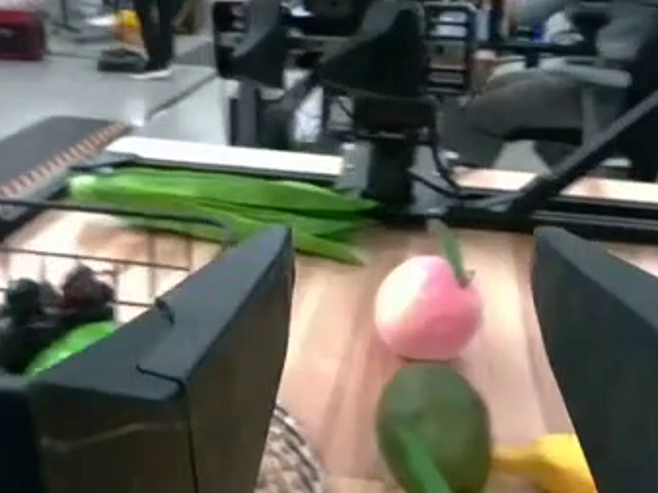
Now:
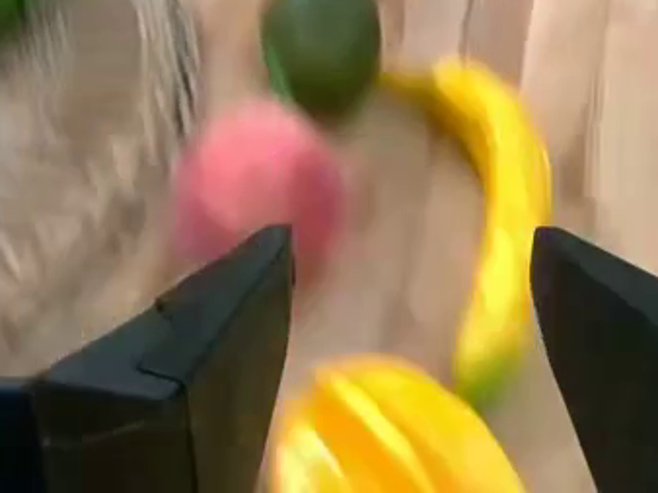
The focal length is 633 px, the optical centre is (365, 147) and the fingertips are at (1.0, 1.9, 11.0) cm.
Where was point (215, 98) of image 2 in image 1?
out of view
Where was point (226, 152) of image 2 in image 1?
out of view
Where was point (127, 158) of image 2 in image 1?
out of view
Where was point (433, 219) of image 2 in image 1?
out of view
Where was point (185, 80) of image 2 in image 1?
[308, 485]
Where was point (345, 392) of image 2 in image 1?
out of view
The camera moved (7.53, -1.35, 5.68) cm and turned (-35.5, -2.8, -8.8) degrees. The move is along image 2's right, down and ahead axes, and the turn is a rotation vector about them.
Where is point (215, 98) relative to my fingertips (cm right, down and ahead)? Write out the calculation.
Same point in image 1: out of view, so can't triangulate
Estimated depth ≈ 34.5 cm
Right of the camera = (x - centre x) · depth / focal length = (215 - 365) · 34.5 / 633 = -8.2 cm
Down from the camera = (y - centre y) · depth / focal length = (98 - 147) · 34.5 / 633 = -2.7 cm
Offset = (right, down, depth) - fingertips = (-8.2, -2.7, 34.5) - (1.0, 1.9, 11.0) = (-9.2, -4.6, 23.5) cm
Between the fingers? no
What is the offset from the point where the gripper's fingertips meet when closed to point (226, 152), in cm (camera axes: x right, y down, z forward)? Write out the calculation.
Same point in image 1: out of view, so can't triangulate
Estimated depth ≈ 24.6 cm
Right of the camera = (x - centre x) · depth / focal length = (226 - 365) · 24.6 / 633 = -5.4 cm
Down from the camera = (y - centre y) · depth / focal length = (152 - 147) · 24.6 / 633 = 0.2 cm
Offset = (right, down, depth) - fingertips = (-5.4, 0.2, 24.6) - (1.0, 1.9, 11.0) = (-6.4, -1.7, 13.6) cm
Between the fingers? no
